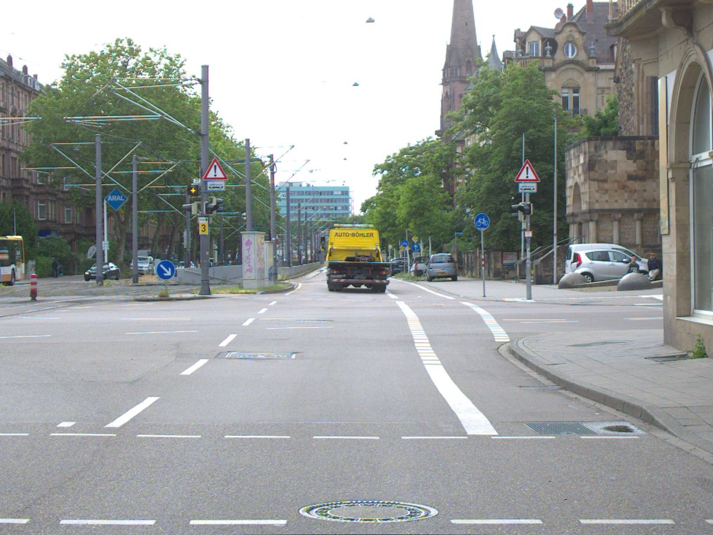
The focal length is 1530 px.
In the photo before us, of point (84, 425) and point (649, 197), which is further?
point (649, 197)

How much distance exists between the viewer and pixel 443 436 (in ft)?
41.0

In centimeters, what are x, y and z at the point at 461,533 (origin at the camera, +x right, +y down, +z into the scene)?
(55, 138, 800)

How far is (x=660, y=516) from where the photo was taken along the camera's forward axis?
853 cm

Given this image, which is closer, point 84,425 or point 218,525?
point 218,525

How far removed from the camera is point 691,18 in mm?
19721

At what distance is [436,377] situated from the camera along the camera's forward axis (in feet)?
63.7

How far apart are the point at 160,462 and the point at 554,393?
7.30 meters

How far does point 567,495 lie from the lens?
30.5 feet

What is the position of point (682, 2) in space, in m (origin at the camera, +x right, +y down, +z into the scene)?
(4.17, -3.36, 19.52)

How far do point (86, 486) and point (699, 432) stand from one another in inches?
216

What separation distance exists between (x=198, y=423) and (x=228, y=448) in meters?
1.86

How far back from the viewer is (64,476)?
9.89 m

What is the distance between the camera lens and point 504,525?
829 centimetres

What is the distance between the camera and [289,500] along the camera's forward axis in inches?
362

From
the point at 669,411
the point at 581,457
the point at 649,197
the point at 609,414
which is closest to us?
the point at 581,457

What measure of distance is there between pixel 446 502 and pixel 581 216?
70.3 metres

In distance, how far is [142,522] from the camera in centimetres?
833

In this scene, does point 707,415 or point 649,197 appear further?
point 649,197

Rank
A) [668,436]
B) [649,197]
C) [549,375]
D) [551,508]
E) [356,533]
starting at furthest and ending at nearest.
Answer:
[649,197], [549,375], [668,436], [551,508], [356,533]

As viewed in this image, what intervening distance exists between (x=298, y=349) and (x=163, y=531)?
15643 mm

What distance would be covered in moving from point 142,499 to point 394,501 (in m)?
1.50

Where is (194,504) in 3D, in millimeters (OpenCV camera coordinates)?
(-938, 1365, 8868)
